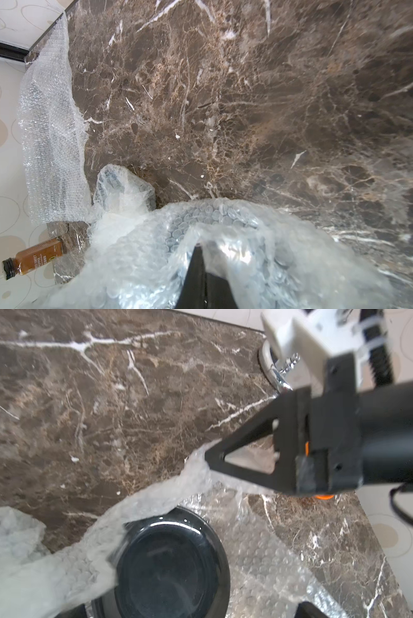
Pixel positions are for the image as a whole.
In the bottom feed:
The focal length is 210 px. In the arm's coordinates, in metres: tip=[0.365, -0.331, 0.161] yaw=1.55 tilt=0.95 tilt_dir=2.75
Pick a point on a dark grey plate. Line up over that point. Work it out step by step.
Dark grey plate: pixel (167, 590)
Where the gripper would land: (126, 601)
Error right in the picture ≈ 0.043 m
Error up in the picture ≈ 0.009 m
Picture right, in the arm's axes = (cos(yaw), sin(yaw)) = (cos(1.55), sin(1.55)) = (0.021, 1.000)
Picture up, in the arm's axes = (-sin(yaw), cos(yaw)) = (-1.000, 0.021)
Move = error right × picture right + error up × picture up = 0.043 × (0.021, 1.000) + 0.009 × (-1.000, 0.021) = (-0.008, 0.043) m
Goal = tip + move = (0.365, -0.331) + (-0.008, 0.043) = (0.357, -0.288) m
Distance to move = √((-0.008)² + 0.043²) = 0.044 m
Lined up already (within 0.02 m)? 0.044 ≥ 0.02, so no
